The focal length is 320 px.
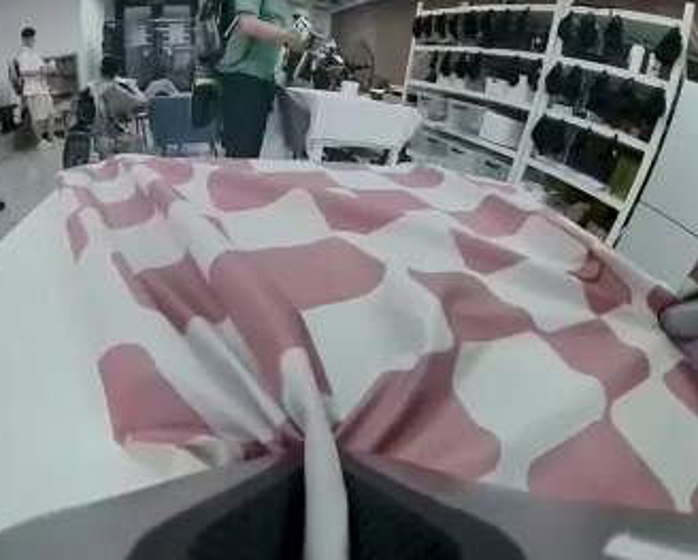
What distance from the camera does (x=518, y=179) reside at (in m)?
2.66

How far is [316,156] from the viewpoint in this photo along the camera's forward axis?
1732 millimetres

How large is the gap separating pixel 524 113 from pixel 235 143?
2.49 metres

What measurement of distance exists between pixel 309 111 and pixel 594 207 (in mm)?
2318

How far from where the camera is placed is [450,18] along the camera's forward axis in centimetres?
291.2

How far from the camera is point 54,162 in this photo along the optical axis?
255.8 cm

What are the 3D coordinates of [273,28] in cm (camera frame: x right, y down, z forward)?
(-35.4, -129.1, 138.2)

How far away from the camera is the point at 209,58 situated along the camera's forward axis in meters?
1.45

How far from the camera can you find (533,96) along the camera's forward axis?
7.781 feet

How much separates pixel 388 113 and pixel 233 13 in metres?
0.98

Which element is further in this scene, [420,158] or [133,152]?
[420,158]

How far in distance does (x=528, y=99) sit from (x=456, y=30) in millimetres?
1253

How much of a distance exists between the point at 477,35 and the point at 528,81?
85.2cm

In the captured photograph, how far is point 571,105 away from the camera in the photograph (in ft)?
7.07

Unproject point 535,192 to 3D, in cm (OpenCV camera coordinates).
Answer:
(156.4, -73.7, 250.0)

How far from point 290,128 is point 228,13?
71.7 cm

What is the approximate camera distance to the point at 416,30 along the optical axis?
134.65 inches

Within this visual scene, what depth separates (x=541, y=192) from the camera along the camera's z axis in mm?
2503

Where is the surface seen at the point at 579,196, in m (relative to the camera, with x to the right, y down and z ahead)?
(1.938, -0.705, 2.396)
